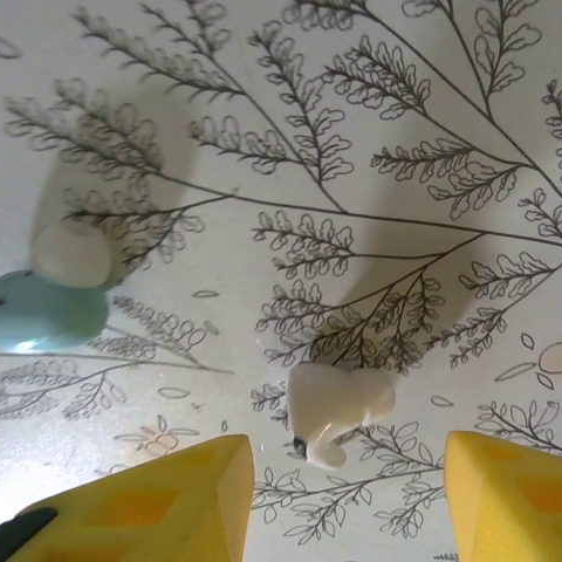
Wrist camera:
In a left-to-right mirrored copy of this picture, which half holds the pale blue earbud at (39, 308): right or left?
right
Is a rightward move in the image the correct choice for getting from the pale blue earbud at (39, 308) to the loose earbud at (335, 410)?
yes
